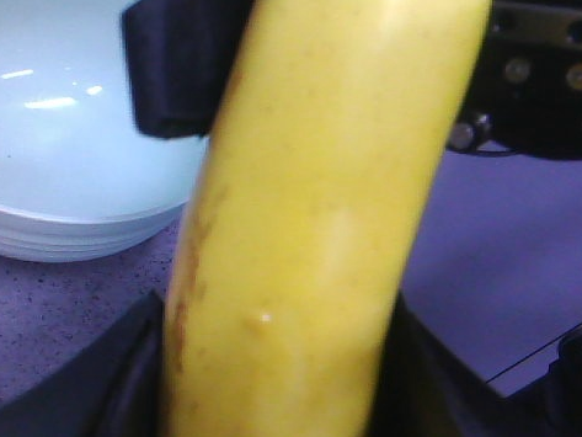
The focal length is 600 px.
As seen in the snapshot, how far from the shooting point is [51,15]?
1.269 feet

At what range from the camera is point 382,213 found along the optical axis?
0.313ft

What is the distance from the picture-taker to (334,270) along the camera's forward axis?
0.093 m

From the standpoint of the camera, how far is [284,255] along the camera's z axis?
9.1 centimetres

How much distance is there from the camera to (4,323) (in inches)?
12.85

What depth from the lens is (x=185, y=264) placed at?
0.098 metres

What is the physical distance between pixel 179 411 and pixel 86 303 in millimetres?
274

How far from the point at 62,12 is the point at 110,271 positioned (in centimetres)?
17.0

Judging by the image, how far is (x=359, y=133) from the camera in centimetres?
9.1

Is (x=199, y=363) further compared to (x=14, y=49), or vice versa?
(x=14, y=49)

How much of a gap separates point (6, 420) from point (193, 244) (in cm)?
3.6

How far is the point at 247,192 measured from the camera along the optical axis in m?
0.092

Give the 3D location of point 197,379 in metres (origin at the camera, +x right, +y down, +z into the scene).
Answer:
(-0.015, 0.025, 0.096)

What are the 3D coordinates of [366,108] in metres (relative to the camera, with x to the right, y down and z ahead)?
(0.011, -0.017, 0.091)

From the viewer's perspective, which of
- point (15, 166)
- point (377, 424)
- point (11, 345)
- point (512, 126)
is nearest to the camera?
point (377, 424)

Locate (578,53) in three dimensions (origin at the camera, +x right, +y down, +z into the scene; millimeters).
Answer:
(62, -35, 131)

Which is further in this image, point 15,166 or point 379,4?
point 15,166

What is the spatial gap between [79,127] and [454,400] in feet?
1.242

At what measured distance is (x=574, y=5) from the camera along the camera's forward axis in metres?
0.128

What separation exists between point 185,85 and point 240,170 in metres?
0.019

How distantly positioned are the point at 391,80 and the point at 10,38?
14.27 inches

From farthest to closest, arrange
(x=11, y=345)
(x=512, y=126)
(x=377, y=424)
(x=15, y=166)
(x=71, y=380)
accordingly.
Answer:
(x=15, y=166)
(x=11, y=345)
(x=512, y=126)
(x=377, y=424)
(x=71, y=380)

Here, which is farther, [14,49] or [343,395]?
[14,49]
